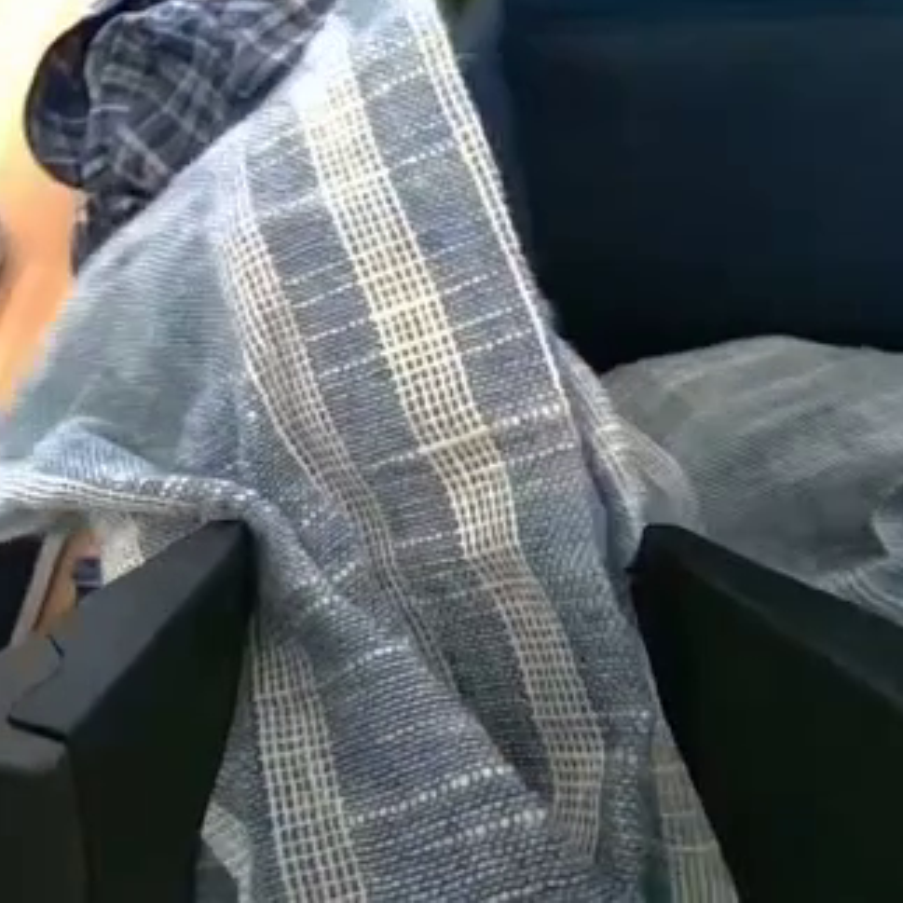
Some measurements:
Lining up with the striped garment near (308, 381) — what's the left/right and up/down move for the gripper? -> left 1.3 centimetres and up 2.2 centimetres
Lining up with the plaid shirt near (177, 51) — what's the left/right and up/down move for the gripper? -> left 8.8 centimetres and up 6.8 centimetres
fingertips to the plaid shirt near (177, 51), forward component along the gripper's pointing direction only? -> 38.2 centimetres
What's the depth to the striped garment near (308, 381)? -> 10.6 centimetres
